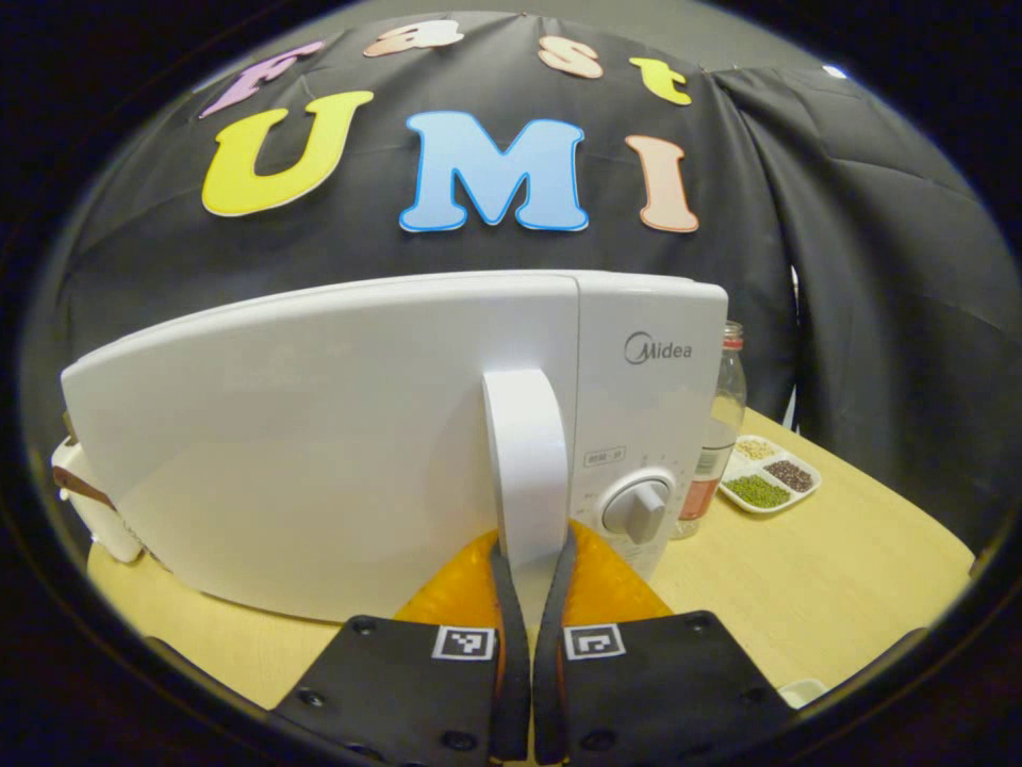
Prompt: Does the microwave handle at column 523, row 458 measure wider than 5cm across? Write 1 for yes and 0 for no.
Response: 0

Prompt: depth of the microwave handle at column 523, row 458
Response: About 9.9cm.

